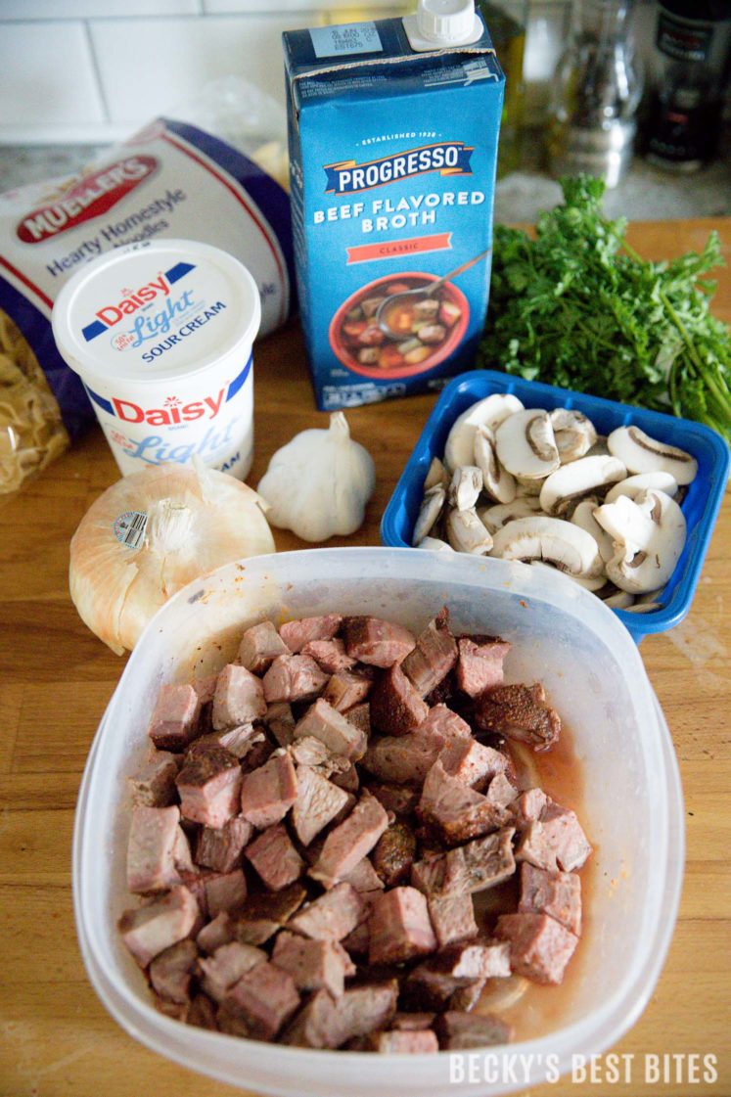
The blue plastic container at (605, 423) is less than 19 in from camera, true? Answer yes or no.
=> No.
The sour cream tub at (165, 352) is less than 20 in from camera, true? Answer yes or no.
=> No.
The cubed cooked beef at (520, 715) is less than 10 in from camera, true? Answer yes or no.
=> No.
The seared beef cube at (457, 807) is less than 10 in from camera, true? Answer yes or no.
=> No.
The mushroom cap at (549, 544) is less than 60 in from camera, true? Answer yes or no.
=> Yes.
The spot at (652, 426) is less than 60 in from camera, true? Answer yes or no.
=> Yes.
